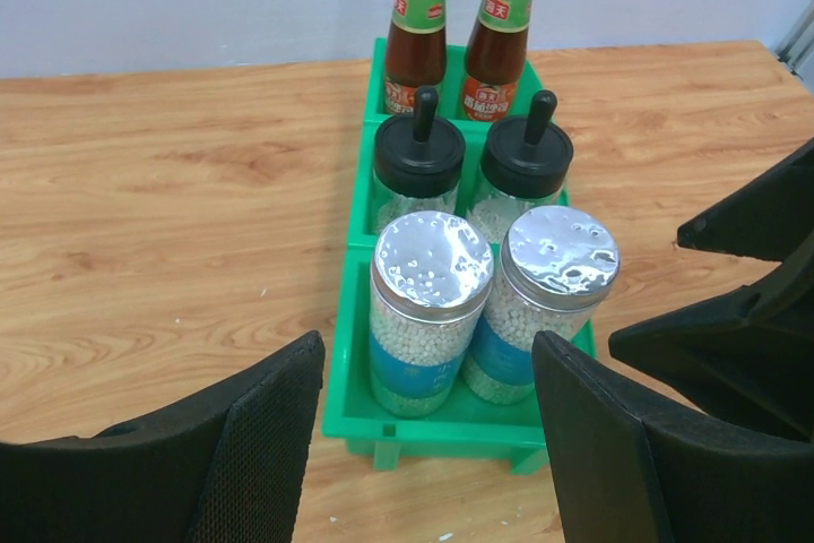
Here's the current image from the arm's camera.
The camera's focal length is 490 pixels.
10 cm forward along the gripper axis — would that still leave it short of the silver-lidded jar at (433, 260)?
nope
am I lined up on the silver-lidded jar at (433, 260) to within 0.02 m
nope
